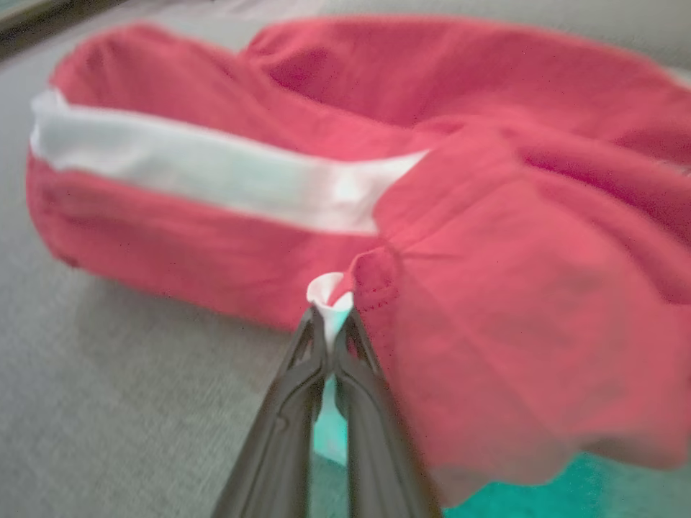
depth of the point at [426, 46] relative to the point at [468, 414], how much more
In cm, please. 10.0 cm
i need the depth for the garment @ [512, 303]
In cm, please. 7.6 cm
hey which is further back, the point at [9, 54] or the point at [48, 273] the point at [9, 54]
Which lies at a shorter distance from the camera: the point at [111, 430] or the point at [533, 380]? the point at [533, 380]
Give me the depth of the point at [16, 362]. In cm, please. 12.9 cm
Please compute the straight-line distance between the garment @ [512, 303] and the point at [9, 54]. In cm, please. 239.1 cm
